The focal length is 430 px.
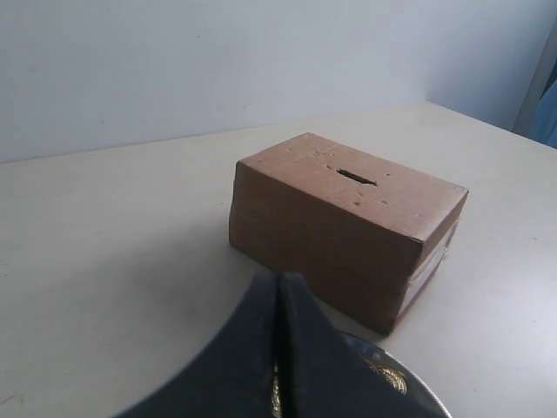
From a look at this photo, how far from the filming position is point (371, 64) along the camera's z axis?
922mm

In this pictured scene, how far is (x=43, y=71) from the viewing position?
0.556 meters

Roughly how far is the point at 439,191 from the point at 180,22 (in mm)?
443

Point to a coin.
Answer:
(392,380)

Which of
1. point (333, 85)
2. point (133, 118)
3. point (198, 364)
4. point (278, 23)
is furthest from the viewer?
point (333, 85)

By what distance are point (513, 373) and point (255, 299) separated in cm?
35.6

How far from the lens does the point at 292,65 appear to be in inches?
31.41

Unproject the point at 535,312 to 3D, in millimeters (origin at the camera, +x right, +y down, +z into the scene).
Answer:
(258, 122, 433)

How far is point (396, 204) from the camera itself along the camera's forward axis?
0.378 meters

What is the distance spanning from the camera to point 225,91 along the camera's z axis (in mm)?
739

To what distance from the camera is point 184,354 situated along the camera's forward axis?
0.342 m

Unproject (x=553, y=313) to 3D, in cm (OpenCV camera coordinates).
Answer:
(27.8, 12.4, 43.4)

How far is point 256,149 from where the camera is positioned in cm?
72.4

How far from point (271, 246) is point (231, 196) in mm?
160

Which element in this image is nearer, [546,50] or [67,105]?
[67,105]

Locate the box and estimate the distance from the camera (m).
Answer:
(349, 226), 0.362 m

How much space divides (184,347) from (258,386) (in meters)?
0.308

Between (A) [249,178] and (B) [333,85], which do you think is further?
(B) [333,85]

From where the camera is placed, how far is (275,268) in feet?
1.439
